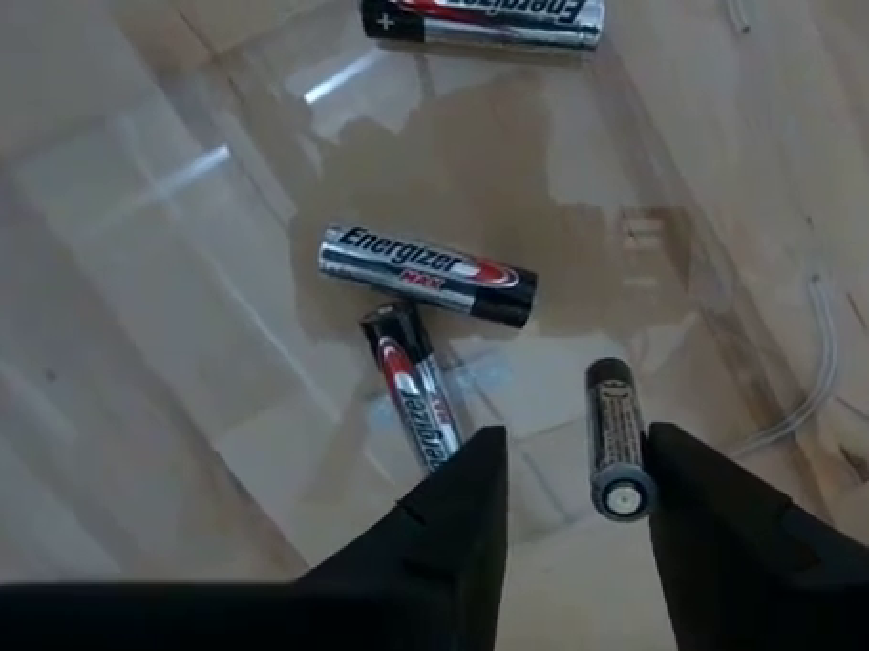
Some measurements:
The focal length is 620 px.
If a printer prints this photo starting from its top edge, which of the silvery-grey battery seen at (621, 482) or the dark battery seen at (396, 335) gets printed first?
(1) the silvery-grey battery (2) the dark battery
2
If the aim is to nudge the silvery-grey battery seen at (621, 482) so it ends up nearer the small battery seen at (434, 275), should the gripper contact the silvery-grey battery seen at (621, 482) on its right or left side from the camera's perspective?
(1) left (2) right
2
If the silvery-grey battery seen at (621, 482) is the target, which direction of camera turn would correct the aim, right or left?
(1) right (2) left
1
Suppose the picture is drawn on a screen starting at its top row. Which shows up first, the silvery-grey battery seen at (621, 482) or the small battery seen at (434, 275)?
(1) the small battery (2) the silvery-grey battery
1
